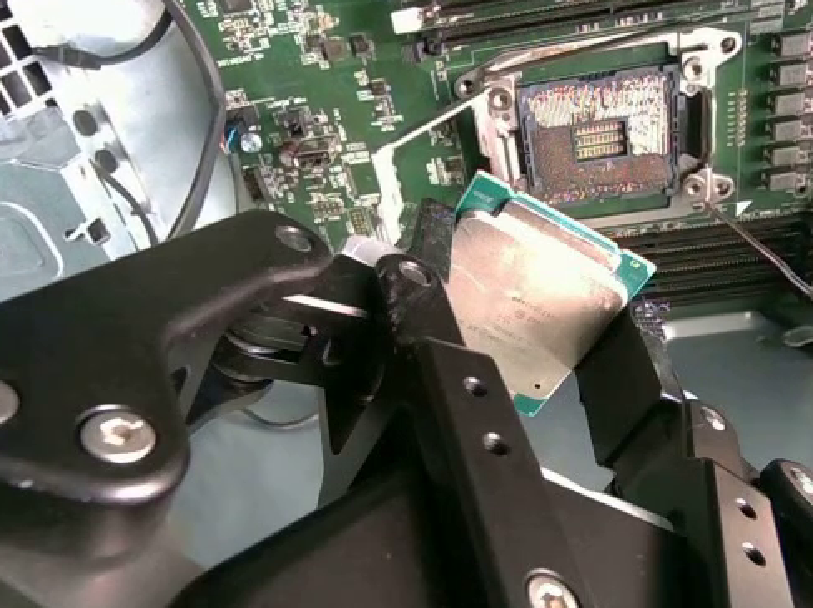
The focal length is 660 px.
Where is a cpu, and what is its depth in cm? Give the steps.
Location: (537, 293)
Edges: (454, 225), (593, 342)
Span in the image = √((593 - 454)² + (342 - 225)²) = 182 px
Actual span ≈ 4.2 cm
Distance from the camera = focal length × actual span / span in the image = 660 × 4.2 / 182 = 15.2 cm
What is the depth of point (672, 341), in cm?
30.0
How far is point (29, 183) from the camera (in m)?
0.180
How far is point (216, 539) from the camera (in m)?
0.244
